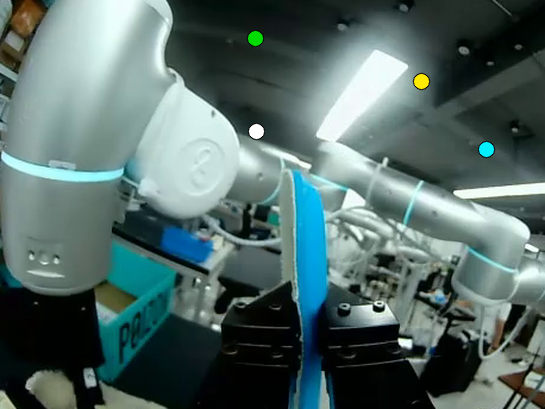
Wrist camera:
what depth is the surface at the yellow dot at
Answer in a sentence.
The surface at the yellow dot sits about 2.05 m away.

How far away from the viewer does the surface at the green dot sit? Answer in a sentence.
I'd say 2.49 m.

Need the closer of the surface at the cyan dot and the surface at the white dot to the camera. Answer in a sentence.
Pretty sure it's the surface at the cyan dot.

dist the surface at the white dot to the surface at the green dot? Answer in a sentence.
It comes to 2.17 m.

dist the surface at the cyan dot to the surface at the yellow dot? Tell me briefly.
Estimated: 1.41 m.

